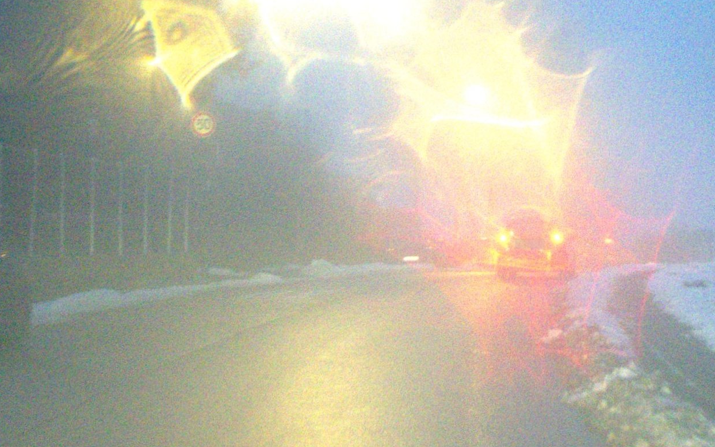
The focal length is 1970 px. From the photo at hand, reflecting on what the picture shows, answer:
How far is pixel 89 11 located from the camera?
42.3 meters

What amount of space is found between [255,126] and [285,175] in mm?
20647

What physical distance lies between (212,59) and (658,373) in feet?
99.6

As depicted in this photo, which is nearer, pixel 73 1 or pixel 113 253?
pixel 113 253

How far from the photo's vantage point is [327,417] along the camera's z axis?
13409 mm

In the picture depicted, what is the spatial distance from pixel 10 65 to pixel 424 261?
27.9 m

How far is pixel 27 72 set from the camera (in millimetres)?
42872

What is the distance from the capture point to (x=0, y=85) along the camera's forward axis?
140ft

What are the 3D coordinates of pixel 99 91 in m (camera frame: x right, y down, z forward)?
(-5.67, -2.89, 43.10)

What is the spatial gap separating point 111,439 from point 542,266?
35.0m

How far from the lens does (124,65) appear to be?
42.2 m

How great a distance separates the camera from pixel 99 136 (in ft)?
141

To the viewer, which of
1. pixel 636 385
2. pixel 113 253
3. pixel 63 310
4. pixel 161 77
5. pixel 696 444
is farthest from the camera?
pixel 161 77

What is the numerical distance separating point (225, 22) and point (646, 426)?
32420 mm

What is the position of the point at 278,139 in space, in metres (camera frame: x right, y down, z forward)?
(-1.80, -1.90, 44.91)

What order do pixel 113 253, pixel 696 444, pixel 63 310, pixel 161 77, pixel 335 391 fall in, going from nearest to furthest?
pixel 696 444 → pixel 335 391 → pixel 63 310 → pixel 113 253 → pixel 161 77

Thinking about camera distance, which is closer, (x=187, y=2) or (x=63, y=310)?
(x=63, y=310)

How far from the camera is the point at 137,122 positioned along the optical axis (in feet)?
145

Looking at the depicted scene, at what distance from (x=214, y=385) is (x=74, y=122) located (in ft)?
88.8

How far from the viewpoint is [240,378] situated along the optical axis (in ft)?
54.9

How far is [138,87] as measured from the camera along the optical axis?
42356mm

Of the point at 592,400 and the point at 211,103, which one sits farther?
the point at 211,103

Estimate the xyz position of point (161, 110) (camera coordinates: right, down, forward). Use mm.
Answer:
(-4552, -2620, 45781)
